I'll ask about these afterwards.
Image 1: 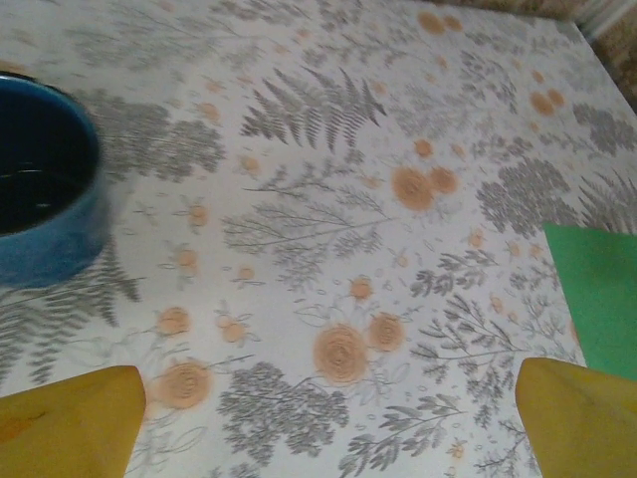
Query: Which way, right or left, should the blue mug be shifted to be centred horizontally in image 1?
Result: Right.
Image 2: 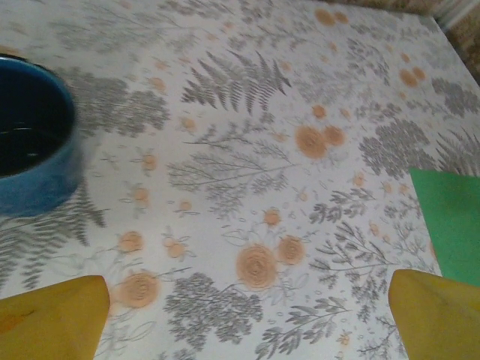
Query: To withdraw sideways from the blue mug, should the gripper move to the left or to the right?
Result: Right.
